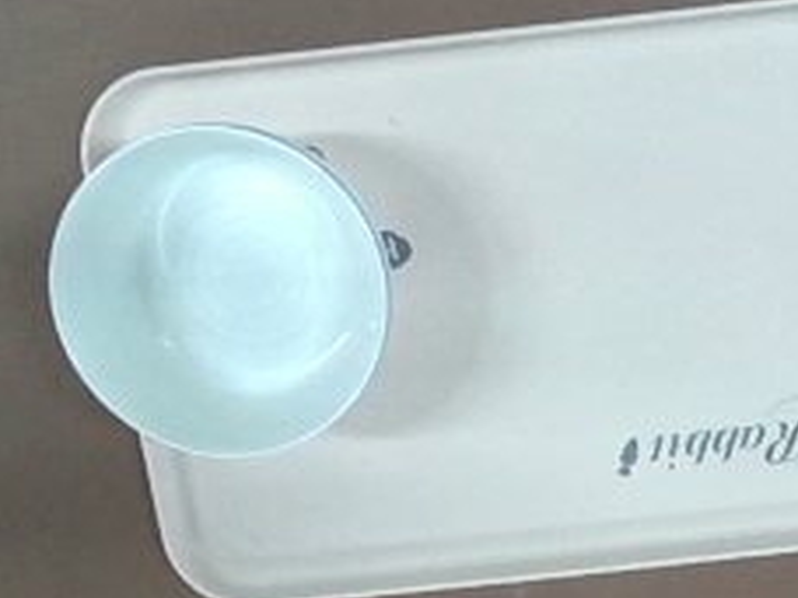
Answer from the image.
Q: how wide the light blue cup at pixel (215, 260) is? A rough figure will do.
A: approx. 12 cm
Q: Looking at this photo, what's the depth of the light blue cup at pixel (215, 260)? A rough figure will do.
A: approx. 52 cm
